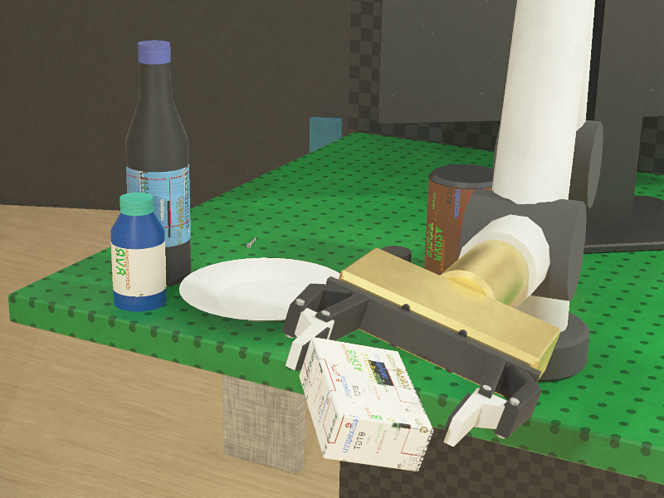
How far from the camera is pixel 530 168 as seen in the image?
0.826m

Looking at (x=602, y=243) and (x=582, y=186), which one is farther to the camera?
(x=602, y=243)

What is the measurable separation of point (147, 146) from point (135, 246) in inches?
3.94

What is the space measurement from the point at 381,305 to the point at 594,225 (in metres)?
0.731

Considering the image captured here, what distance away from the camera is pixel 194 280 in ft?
3.779

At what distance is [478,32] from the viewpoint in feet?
4.150

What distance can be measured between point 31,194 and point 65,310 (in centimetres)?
340.2

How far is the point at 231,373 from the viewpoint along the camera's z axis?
1.052 meters

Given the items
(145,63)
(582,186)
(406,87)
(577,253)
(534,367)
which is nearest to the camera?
(534,367)

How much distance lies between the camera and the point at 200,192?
4.336 m

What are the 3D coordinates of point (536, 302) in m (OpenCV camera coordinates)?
(0.166, 0.043, 0.982)

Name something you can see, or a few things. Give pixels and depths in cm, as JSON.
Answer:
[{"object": "bottle", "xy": [161, 156], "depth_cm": 113.1}]

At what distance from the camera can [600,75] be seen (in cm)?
127.8

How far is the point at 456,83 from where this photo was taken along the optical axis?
1279 millimetres

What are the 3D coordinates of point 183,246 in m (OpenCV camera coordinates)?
(-0.144, -0.003, 1.174)

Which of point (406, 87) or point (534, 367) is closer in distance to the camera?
point (534, 367)

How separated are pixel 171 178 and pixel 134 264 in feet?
0.315

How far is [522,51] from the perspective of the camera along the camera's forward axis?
33.51 inches
